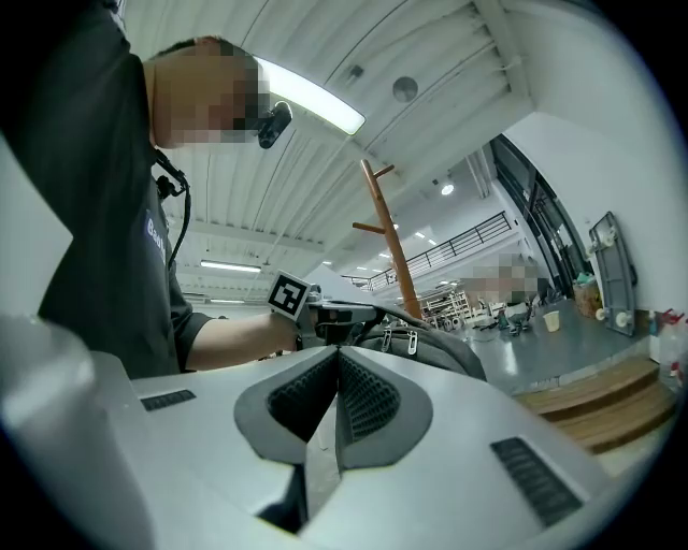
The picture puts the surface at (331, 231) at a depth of 2.93 metres.
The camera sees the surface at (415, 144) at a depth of 1.50 metres.
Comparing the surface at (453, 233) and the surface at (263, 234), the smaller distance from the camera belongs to the surface at (263, 234).
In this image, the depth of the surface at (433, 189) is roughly 4.39 metres.
